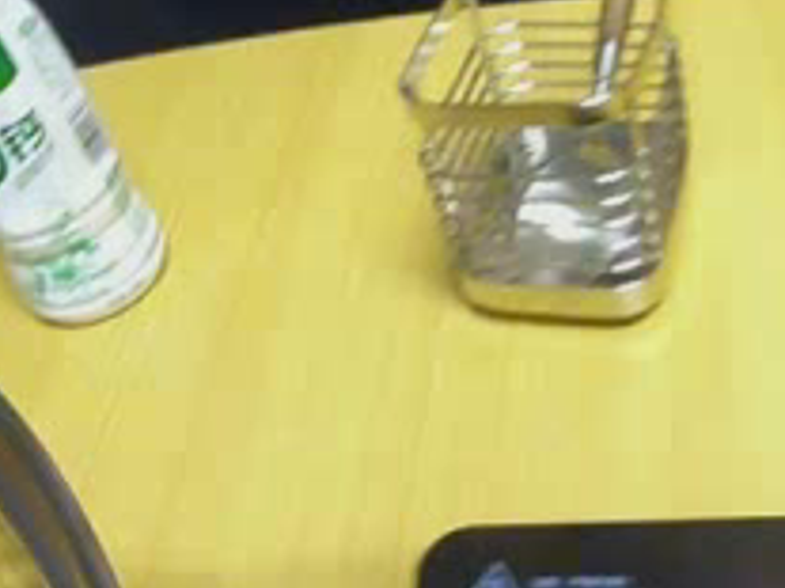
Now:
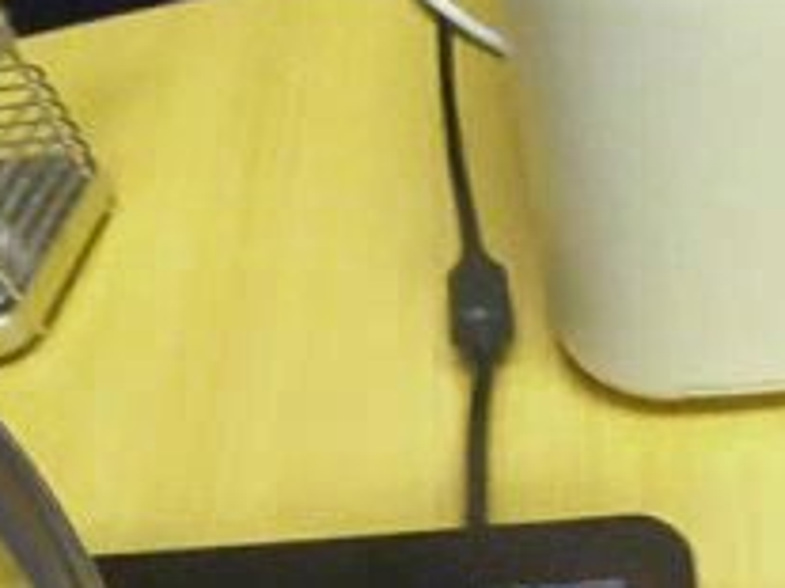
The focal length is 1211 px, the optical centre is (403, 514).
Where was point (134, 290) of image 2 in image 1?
[741, 264]
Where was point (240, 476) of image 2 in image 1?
out of view
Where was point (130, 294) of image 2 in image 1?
[736, 267]
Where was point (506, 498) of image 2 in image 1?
out of view
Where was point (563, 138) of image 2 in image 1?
out of view
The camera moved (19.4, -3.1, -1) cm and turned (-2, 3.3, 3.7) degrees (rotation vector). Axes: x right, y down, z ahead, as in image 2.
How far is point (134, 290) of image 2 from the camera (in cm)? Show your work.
Match in image 1: (741, 264)
Lens distortion: too large to triangulate
Estimated depth ~ 42.7 cm
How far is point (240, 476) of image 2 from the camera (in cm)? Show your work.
Match in image 1: out of view, so can't triangulate
Estimated depth ~ 36.3 cm
